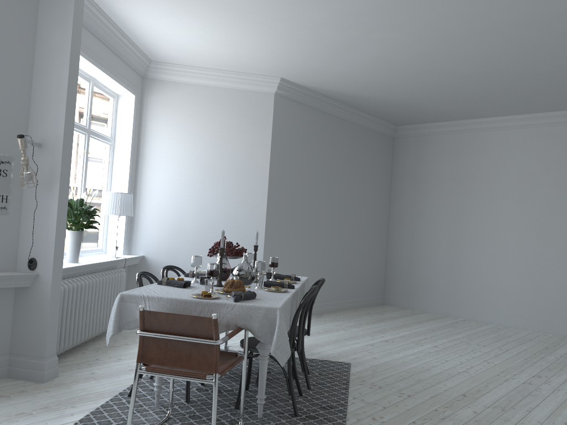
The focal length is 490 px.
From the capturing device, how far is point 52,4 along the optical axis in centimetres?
394

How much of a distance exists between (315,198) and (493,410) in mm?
4244

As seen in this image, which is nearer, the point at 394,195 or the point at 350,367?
the point at 350,367

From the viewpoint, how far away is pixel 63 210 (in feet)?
12.9

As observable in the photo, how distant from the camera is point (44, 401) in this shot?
3.43m

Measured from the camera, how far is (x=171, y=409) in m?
3.30

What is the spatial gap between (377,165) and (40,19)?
244 inches

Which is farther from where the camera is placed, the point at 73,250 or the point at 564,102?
the point at 564,102

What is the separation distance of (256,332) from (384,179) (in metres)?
6.58

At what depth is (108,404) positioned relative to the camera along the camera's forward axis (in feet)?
11.3

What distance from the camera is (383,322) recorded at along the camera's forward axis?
7332 millimetres

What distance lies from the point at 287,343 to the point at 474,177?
20.9 feet

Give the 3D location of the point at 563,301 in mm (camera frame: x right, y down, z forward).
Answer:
(4168, 1329, 7297)

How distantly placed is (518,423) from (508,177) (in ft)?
16.9

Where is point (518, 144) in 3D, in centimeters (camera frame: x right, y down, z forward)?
(376, -109, 786)

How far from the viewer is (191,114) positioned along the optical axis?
655 cm

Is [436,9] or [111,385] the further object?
[436,9]

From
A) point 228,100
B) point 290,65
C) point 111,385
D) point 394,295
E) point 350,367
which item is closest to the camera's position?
point 111,385

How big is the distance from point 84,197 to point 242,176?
88.0 inches

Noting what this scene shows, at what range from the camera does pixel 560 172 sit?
745 centimetres

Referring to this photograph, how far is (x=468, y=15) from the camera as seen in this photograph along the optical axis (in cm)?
443

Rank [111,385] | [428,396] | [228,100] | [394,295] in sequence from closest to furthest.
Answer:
[111,385] → [428,396] → [228,100] → [394,295]

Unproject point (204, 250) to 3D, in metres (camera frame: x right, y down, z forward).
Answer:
(-1.06, 0.51, 6.56)
